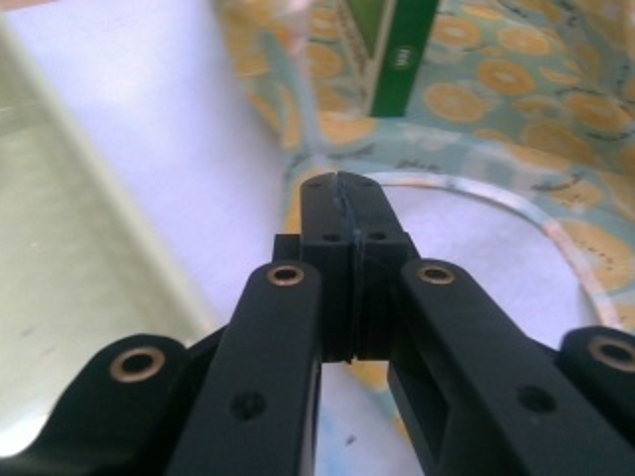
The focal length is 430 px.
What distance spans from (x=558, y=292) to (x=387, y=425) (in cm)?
12.3

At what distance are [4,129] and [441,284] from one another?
0.917 ft

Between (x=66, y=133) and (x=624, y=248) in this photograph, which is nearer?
(x=66, y=133)

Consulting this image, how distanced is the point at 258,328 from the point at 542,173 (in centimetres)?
25.9

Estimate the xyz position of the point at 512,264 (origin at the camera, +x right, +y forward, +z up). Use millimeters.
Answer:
(108, 238, -15)

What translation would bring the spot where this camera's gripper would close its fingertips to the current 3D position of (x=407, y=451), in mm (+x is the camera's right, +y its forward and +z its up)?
(33, 67, -91)

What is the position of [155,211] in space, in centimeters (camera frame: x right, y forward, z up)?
(-8.8, 23.3, 1.5)

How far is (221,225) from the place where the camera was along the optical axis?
0.232 meters

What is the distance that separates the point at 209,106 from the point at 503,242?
8.13 inches

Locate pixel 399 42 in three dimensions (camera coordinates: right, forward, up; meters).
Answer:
(0.049, 0.257, 0.117)

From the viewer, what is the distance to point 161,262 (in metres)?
0.118

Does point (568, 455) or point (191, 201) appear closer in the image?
point (568, 455)

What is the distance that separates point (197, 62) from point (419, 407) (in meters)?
0.309

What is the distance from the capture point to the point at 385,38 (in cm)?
25.5

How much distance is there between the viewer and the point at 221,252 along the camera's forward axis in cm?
22.1

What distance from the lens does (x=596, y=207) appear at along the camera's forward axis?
268mm

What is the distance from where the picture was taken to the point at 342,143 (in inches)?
10.25

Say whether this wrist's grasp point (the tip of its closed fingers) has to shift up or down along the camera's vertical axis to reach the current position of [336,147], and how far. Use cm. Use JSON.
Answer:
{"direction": "up", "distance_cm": 5.0}

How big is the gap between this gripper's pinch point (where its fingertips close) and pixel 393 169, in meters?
0.163

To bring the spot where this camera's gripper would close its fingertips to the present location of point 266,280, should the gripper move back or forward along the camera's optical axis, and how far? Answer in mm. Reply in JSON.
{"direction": "back", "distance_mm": 27}

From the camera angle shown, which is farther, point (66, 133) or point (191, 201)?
point (191, 201)

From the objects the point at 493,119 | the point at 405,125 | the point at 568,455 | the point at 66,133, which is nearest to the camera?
the point at 568,455

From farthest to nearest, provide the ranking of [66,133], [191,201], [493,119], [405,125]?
[493,119]
[405,125]
[191,201]
[66,133]

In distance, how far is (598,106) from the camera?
334mm

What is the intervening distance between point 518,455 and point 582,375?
22 millimetres

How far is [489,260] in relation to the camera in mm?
238

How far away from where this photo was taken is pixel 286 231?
9.03 inches
